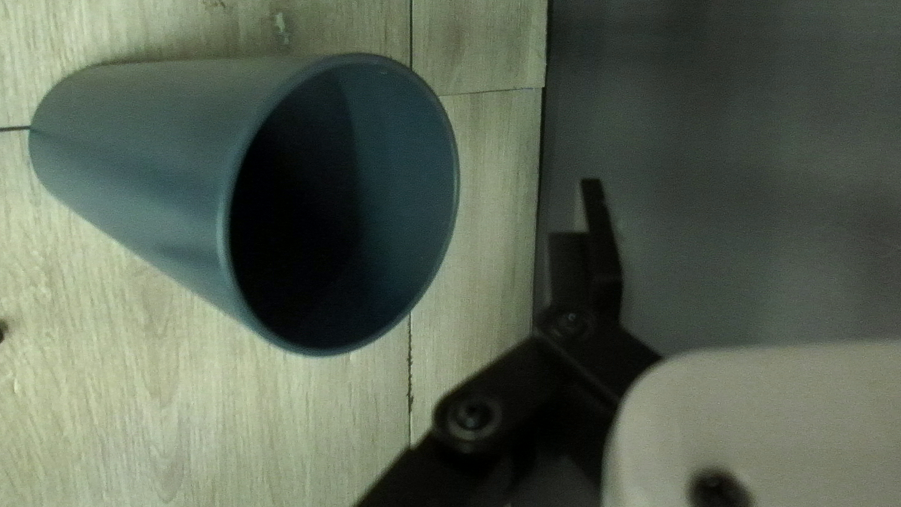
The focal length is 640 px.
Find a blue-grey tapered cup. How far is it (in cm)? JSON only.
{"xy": [136, 155], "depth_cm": 18.2}
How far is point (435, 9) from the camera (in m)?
0.410
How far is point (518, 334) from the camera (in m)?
0.574
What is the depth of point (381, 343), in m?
0.423
